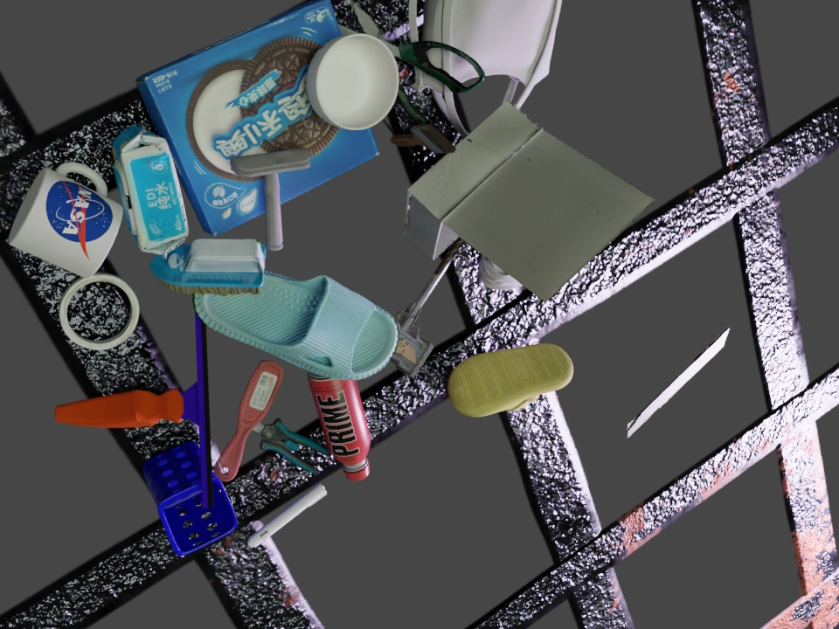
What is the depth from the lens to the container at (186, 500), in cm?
101.0
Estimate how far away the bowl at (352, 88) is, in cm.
90.7
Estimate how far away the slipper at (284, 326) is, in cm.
99.7
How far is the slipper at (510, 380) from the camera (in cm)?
118.2
